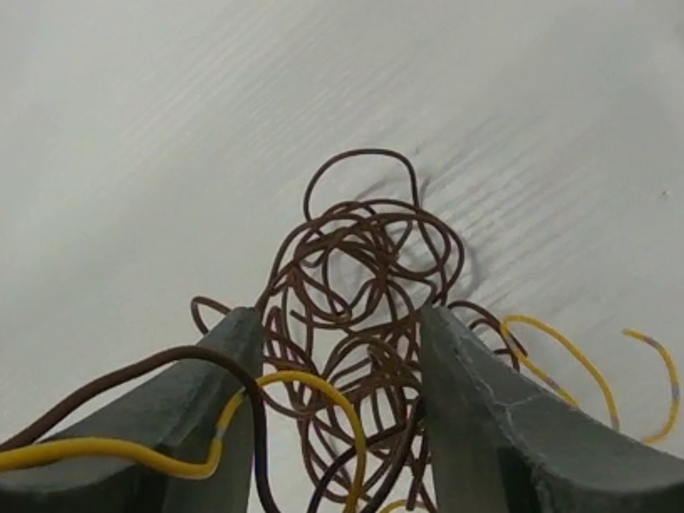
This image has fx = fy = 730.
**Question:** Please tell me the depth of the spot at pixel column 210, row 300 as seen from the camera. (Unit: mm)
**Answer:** The camera is 279 mm from the spot at pixel column 210, row 300.

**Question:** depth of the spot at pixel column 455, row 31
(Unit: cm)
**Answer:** I'd say 25.5 cm.

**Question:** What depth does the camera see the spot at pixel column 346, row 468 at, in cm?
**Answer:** Roughly 25.2 cm.

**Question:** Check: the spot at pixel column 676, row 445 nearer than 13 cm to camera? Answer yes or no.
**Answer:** no

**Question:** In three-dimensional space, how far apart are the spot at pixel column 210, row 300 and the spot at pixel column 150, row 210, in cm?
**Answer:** Roughly 4.6 cm.

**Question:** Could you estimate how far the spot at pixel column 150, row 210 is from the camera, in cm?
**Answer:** 29.0 cm or so.

